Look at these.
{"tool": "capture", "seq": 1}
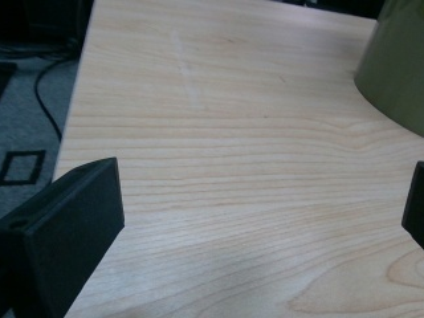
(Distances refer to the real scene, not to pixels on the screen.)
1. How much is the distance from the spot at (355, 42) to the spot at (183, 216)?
Approximately 40.0 cm.
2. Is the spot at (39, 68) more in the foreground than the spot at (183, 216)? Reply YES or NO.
NO.
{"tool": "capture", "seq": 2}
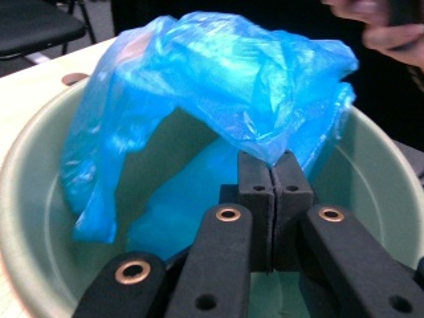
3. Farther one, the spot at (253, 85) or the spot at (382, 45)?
The spot at (382, 45).
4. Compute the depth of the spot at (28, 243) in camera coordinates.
Approximately 11.5 cm.
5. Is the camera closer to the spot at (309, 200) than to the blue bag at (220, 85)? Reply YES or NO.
YES.
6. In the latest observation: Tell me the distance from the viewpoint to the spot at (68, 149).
Approximately 15.7 cm.
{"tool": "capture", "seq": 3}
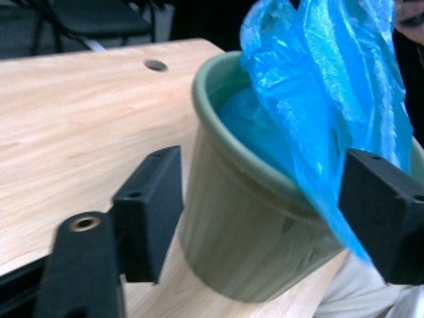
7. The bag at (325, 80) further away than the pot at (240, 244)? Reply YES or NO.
NO.
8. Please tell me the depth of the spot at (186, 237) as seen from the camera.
Approximately 31.8 cm.
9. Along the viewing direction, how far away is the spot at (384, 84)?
Approximately 18.0 cm.
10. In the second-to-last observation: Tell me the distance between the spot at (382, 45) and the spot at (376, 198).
Approximately 15.2 cm.
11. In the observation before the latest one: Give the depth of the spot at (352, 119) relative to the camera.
Approximately 19.9 cm.
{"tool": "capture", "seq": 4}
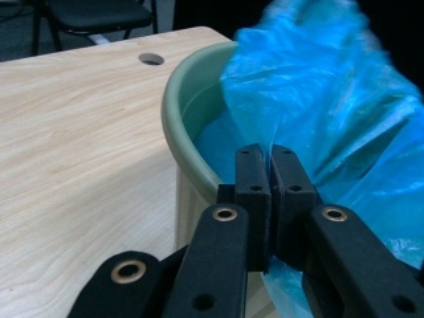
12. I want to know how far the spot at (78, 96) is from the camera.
Approximately 46.2 cm.
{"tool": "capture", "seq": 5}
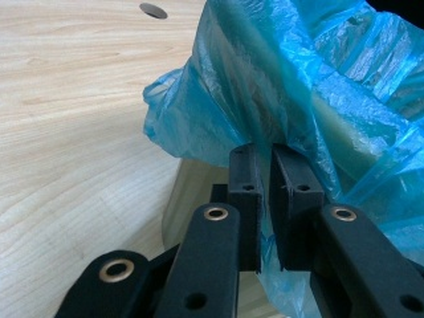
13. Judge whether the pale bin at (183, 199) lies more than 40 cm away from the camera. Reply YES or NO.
NO.
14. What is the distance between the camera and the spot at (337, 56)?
Approximately 19.0 cm.
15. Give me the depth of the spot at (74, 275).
Approximately 21.4 cm.
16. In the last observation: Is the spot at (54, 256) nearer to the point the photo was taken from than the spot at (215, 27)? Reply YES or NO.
NO.
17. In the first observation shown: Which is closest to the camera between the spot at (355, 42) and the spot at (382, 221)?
The spot at (382, 221).
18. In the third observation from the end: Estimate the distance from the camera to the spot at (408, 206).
Approximately 6.6 cm.
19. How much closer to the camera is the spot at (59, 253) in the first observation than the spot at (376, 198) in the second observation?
11.5 cm.
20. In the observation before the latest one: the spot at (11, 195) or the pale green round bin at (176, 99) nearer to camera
The pale green round bin at (176, 99).
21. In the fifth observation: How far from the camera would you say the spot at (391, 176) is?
Approximately 8.9 cm.
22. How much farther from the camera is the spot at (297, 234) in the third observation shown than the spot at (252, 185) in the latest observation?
12.6 cm.
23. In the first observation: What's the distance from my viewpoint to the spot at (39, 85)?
Approximately 120.0 cm.
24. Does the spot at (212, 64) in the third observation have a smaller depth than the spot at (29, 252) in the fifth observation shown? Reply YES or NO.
NO.
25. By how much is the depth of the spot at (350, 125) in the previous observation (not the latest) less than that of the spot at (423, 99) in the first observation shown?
7.4 cm.
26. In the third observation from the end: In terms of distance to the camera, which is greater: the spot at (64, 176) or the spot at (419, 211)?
The spot at (64, 176).
